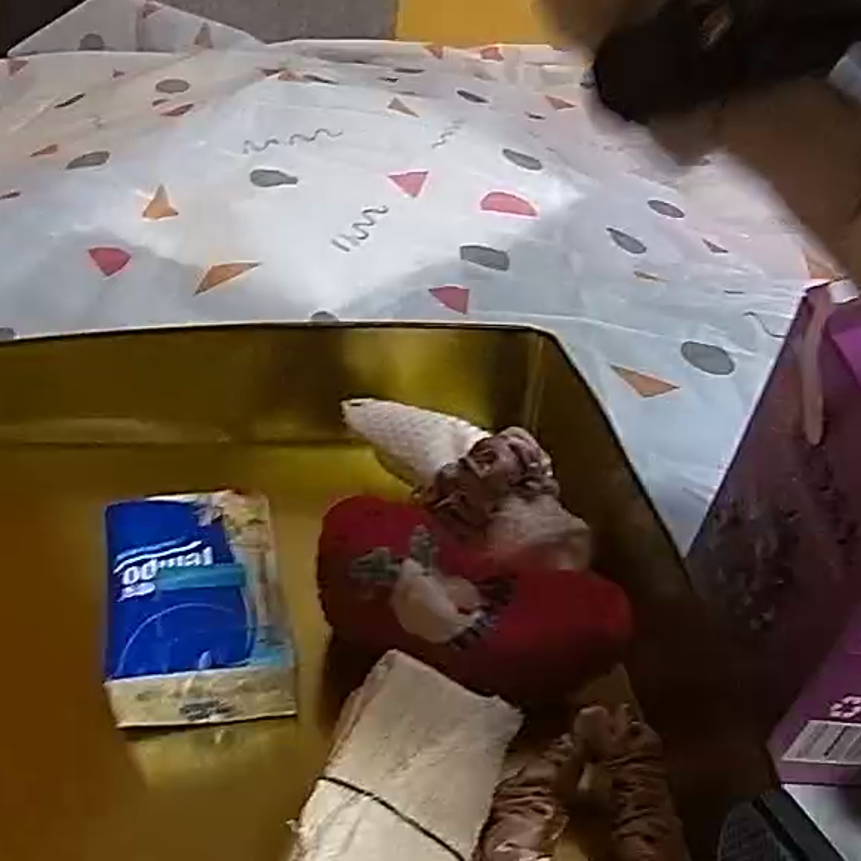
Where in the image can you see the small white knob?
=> I'd need a view that shows the small white knob, and this one doesn't.
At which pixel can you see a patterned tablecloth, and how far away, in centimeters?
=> (197, 188), 54 centimetres
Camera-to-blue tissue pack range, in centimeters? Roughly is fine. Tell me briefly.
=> 26 centimetres or so.
